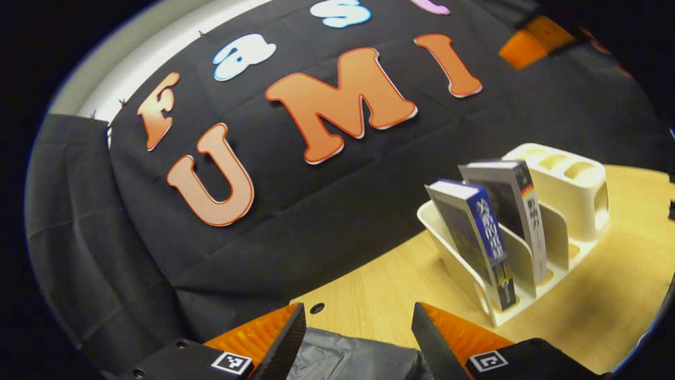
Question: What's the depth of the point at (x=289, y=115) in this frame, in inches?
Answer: Roughly 24.4 inches from the viewpoint.

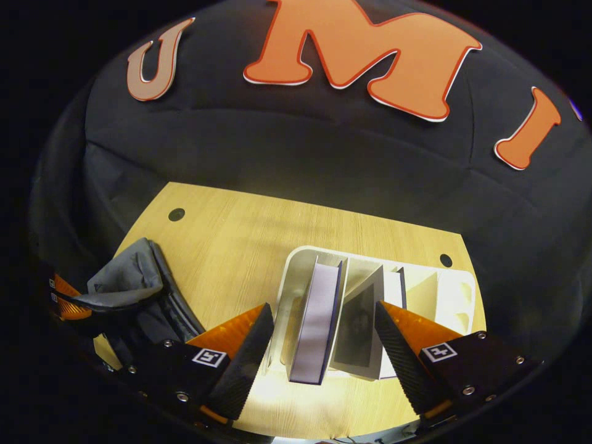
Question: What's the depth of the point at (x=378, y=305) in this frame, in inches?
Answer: Roughly 5.5 inches from the viewpoint.

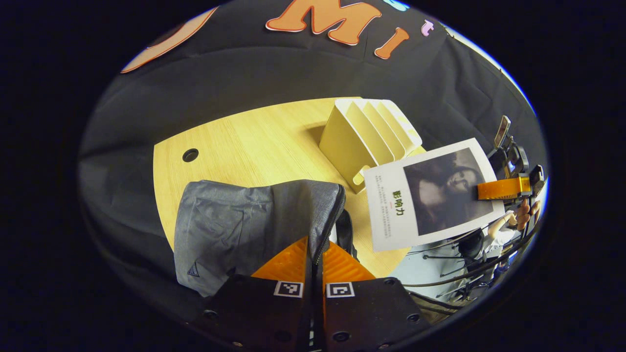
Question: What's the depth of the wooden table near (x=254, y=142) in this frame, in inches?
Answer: Roughly 19.1 inches from the viewpoint.

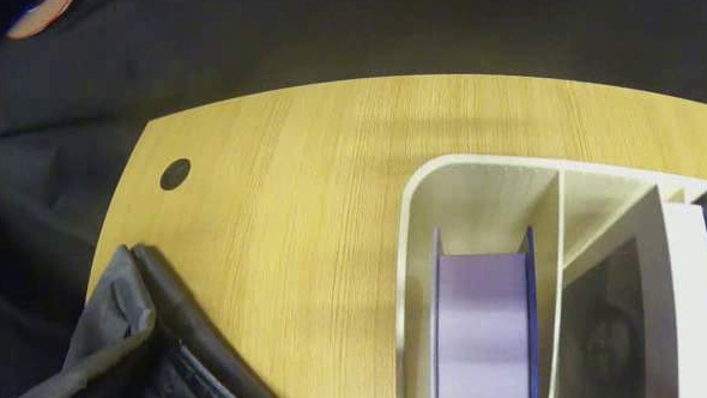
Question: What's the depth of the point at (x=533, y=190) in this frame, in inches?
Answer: Roughly 8.7 inches from the viewpoint.

